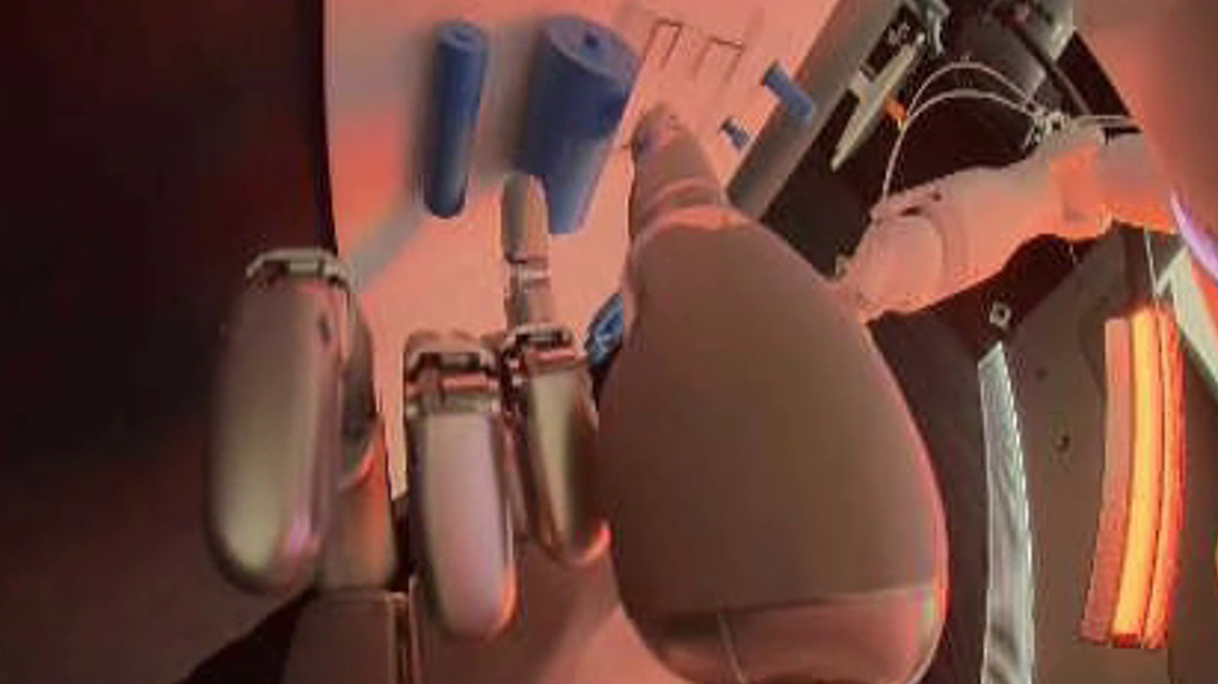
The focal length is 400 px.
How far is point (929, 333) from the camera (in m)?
1.854
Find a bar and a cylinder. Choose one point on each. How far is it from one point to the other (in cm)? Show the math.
Bar: pixel (454, 114), depth ≈ 10.0 cm
Cylinder: pixel (570, 108), depth ≈ 12.0 cm
Gap across the image ≈ 3.1 cm
Depth gap = 12.0 − 10.0 = 2.0 cm
Straight-line distance = √(gap across the image² + depth gap²) = √(3.1² + 2.0²) = 3.7 cm
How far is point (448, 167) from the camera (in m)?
0.111
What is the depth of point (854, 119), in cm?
146.9
